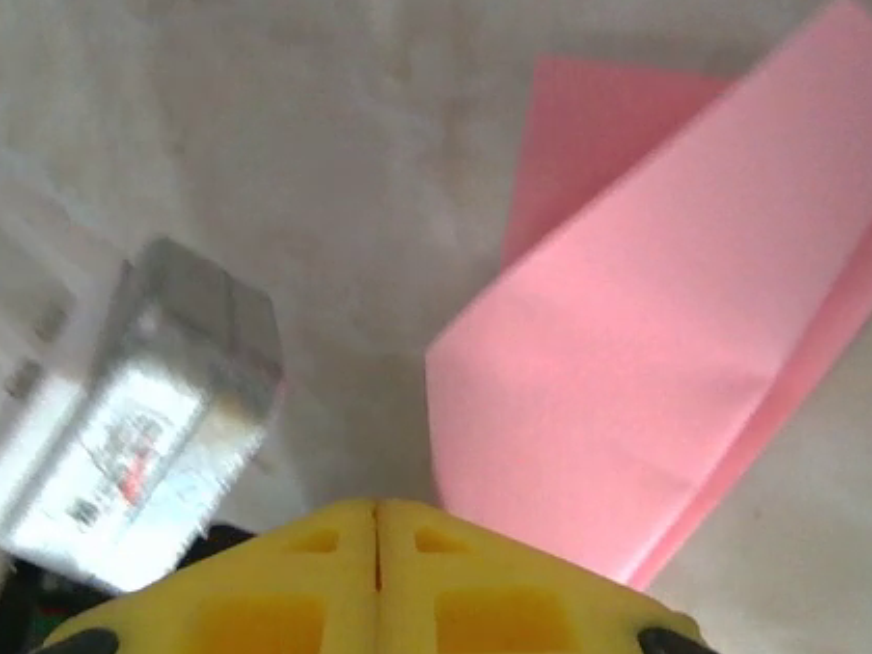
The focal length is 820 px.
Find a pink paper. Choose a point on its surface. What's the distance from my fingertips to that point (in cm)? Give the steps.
Where the fingertips would meet: at (373, 543), depth ≈ 9.3 cm
Pink paper: at (711, 231), depth ≈ 13.8 cm
Forward = object depth - fingertip depth = 13.8 - 9.3 = 4.5 cm
Right of the fingertips ≈ 5.7 cm
Down from the fingertips ≈ -3.6 cm
Straight-line distance = √(forward² + right² + down²) = √(4.5² + 5.7² + (-3.6)²) = 8.1 cm
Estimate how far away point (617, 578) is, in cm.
15.2
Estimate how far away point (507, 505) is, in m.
0.168
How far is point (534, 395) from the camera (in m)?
0.162
